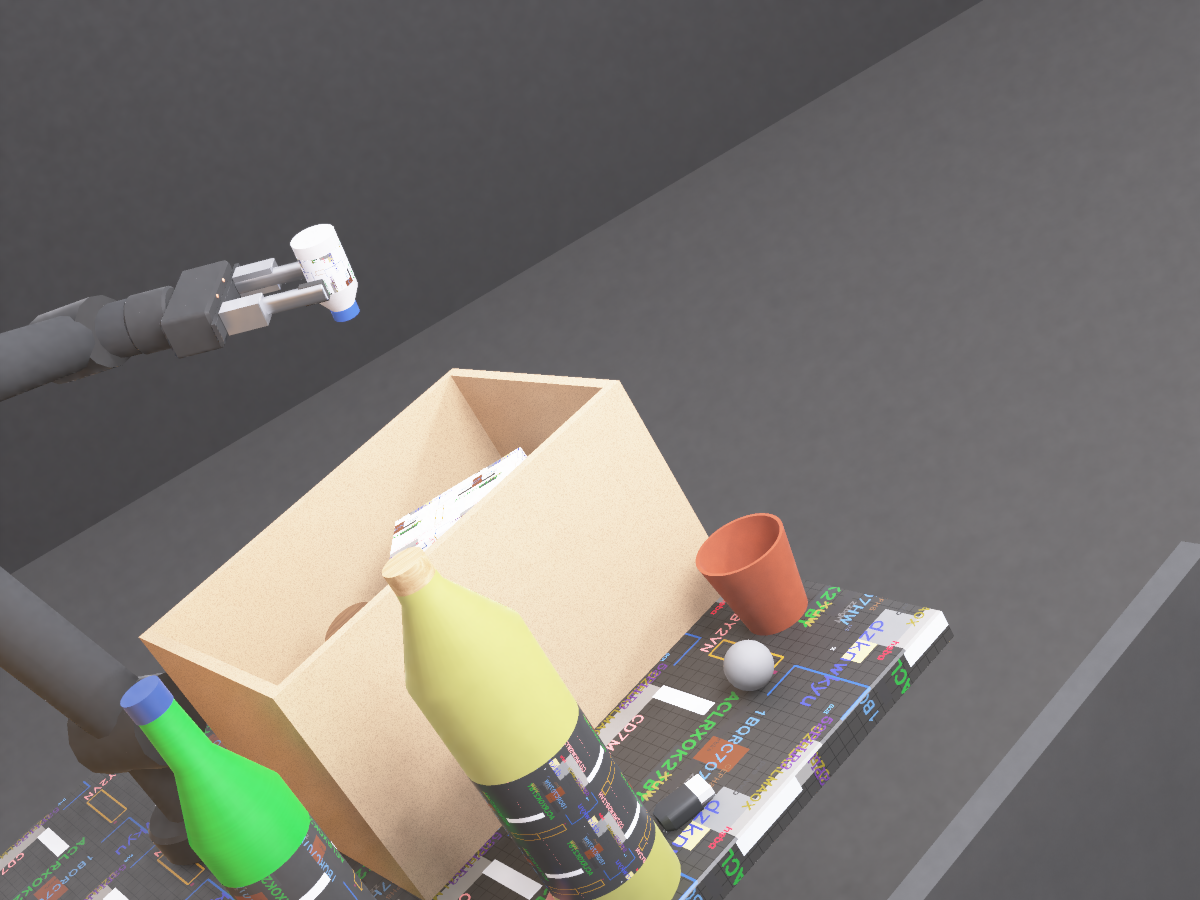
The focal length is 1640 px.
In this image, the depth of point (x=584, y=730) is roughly 42.9 inches.
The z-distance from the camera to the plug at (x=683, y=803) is 46.8 inches.
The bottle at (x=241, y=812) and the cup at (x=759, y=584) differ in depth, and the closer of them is the bottle.
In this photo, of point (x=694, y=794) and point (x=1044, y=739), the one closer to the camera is point (x=1044, y=739).
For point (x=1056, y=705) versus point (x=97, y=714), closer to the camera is point (x=1056, y=705).
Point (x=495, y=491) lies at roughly 50.3 inches from the camera.
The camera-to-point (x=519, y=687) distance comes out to 41.1 inches.
